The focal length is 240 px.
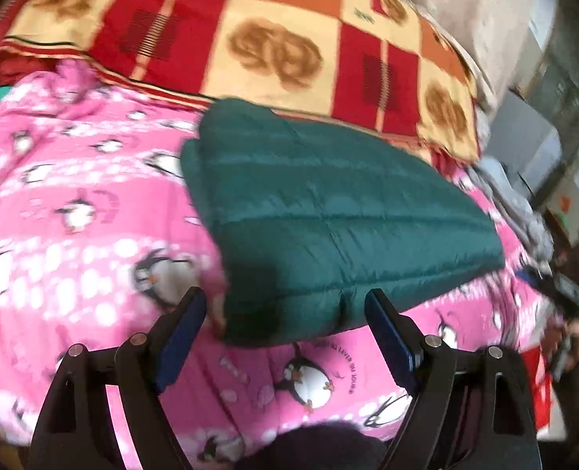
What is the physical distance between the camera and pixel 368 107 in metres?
0.501

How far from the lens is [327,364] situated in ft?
0.548

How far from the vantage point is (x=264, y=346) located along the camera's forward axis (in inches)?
5.18

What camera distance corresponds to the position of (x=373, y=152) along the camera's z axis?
0.740 feet

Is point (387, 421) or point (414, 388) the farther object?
point (387, 421)

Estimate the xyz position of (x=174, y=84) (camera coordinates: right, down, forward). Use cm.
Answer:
(-21.6, -28.6, 35.5)

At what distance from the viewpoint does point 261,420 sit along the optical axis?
0.130 metres

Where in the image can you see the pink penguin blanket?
[73, 230]

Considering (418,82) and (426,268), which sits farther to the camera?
(418,82)

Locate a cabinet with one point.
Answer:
(543, 124)

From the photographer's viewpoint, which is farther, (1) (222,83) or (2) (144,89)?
(1) (222,83)

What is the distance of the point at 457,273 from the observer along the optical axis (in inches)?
7.57

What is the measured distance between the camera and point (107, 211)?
0.165 meters

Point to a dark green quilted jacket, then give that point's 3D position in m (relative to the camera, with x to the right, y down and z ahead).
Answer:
(328, 218), at (0.024, -0.010, 0.152)

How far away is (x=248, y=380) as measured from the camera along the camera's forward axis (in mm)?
139

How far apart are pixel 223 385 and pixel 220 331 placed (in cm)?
3.8

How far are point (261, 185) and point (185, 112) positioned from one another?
0.348m

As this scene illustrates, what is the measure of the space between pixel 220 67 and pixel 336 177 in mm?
394

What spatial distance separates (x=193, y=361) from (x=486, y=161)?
0.886 metres

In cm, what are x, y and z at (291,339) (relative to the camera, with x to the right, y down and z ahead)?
(0.1, 6.3, 13.5)
